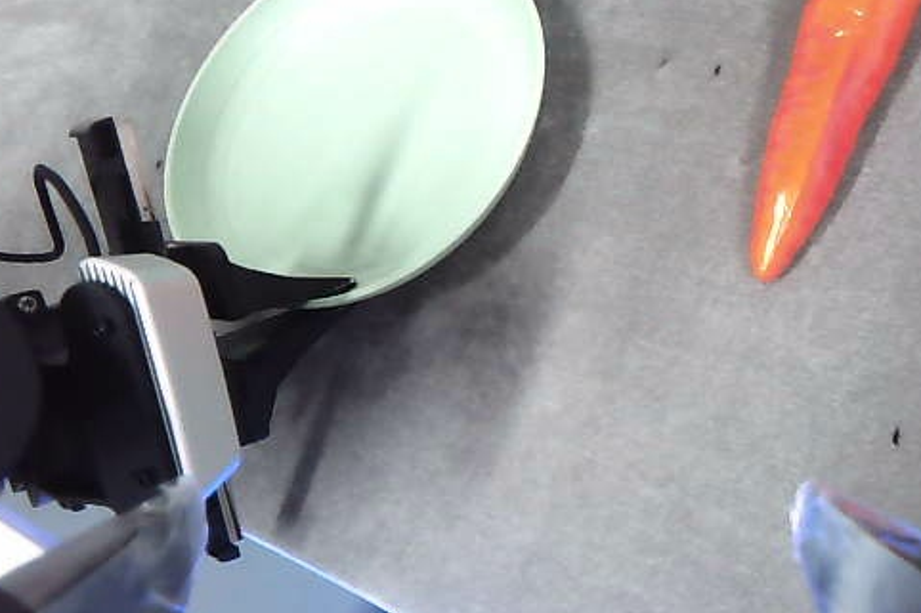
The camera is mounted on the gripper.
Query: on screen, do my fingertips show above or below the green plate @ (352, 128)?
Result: below
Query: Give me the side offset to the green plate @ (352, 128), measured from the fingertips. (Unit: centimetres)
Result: 7.5 cm left
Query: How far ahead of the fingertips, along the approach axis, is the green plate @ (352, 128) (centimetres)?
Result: 31.8 cm
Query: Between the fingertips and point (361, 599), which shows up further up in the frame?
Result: the fingertips
